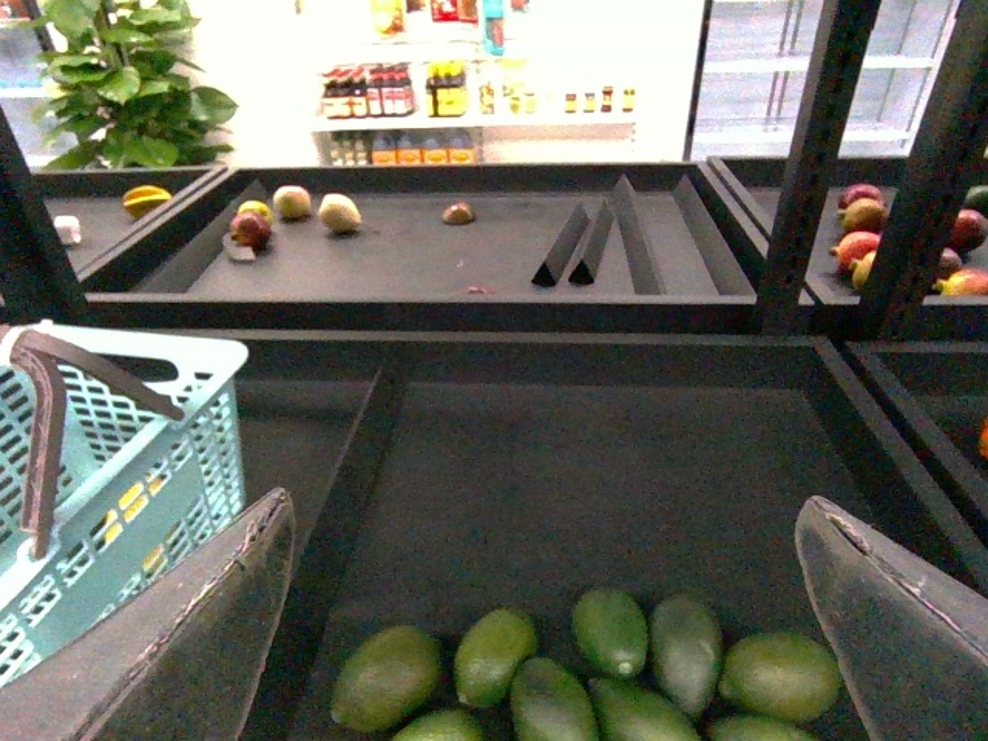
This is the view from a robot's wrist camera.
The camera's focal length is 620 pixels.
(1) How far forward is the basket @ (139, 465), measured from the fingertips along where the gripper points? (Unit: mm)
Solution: 254 mm
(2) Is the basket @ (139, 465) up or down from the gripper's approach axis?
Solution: down
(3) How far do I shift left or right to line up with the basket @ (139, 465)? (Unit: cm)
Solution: left 25.1 cm
